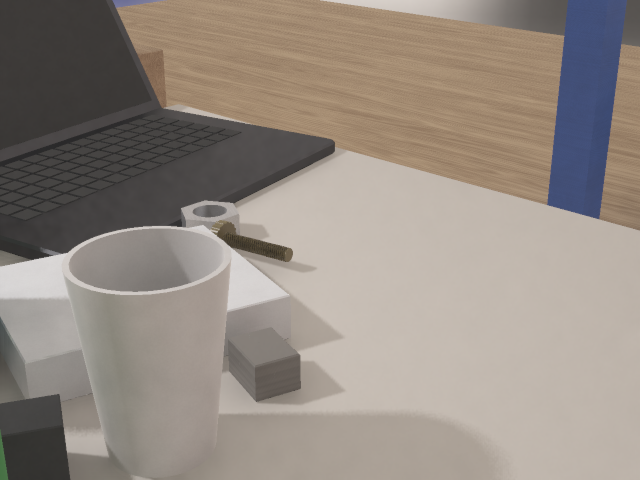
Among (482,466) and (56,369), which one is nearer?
(482,466)

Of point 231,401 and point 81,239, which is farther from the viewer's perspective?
point 81,239

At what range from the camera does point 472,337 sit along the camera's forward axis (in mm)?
548

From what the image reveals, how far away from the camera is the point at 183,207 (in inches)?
26.92

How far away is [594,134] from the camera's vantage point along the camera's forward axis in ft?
7.696

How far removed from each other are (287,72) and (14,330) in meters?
3.886

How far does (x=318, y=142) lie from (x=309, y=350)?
35.8 centimetres

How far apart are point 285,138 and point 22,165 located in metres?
0.234

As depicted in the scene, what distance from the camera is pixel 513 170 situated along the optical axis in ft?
9.938

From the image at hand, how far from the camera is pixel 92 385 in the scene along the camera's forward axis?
1.375 ft

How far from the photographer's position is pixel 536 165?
3075 mm

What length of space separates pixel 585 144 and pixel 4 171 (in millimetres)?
1839

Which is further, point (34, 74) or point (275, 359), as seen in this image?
point (34, 74)

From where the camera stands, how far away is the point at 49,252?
2.077 ft

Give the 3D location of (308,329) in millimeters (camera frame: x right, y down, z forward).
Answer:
(-7, 53, 556)

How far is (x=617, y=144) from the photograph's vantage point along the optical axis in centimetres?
328.6

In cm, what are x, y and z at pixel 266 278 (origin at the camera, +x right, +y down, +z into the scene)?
(-3.2, 2.3, 55.5)
